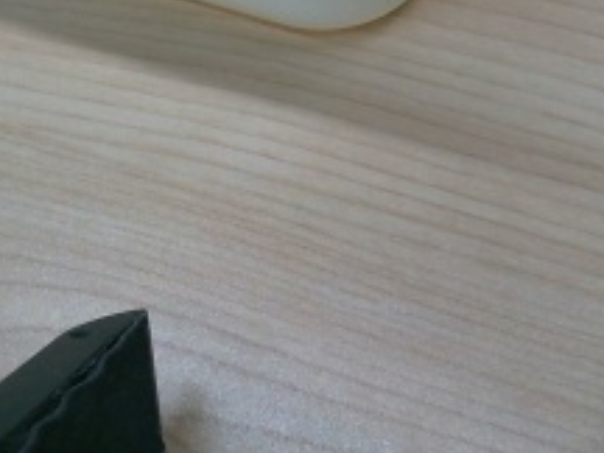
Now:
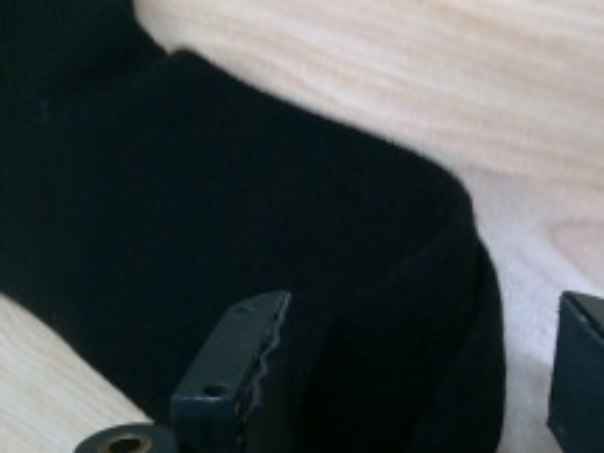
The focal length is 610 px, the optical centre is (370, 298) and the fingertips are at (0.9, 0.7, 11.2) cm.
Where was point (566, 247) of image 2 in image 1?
out of view
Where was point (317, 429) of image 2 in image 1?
out of view
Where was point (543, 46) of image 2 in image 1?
[12, 133]
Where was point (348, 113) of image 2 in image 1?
out of view
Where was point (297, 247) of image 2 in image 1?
out of view
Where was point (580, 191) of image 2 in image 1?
[19, 292]
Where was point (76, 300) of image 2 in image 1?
out of view
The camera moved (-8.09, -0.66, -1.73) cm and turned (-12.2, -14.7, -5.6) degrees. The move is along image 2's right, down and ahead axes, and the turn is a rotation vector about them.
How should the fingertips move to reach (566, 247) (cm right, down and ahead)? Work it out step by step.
In image 1: out of view, so can't triangulate
Depth by eye ≈ 13.5 cm
Right of the camera = (x − centre x) × depth / focal length = (566 − 370) × 13.5 / 610 = 4.3 cm
Down from the camera = (y − centre y) × depth / focal length = (247 − 298) × 13.5 / 610 = -1.1 cm
From the fingertips = (right, down, depth) − fingertips = (4.3, -1.1, 13.5) − (0.9, 0.7, 11.2) = (3.4, -1.8, 2.3) cm
Would the fingertips close on that exact spot? no
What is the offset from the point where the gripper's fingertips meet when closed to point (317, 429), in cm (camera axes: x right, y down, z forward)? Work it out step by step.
In image 1: out of view, so can't triangulate
Depth by eye ≈ 11.5 cm
Right of the camera = (x − centre x) × depth / focal length = (317 − 370) × 11.5 / 610 = -1.0 cm
Down from the camera = (y − centre y) × depth / focal length = (429 − 298) × 11.5 / 610 = 2.5 cm
From the fingertips = (right, down, depth) − fingertips = (-1.0, 2.5, 11.5) − (0.9, 0.7, 11.2) = (-1.9, 1.8, 0.3) cm
Would the fingertips close on that exact spot? no
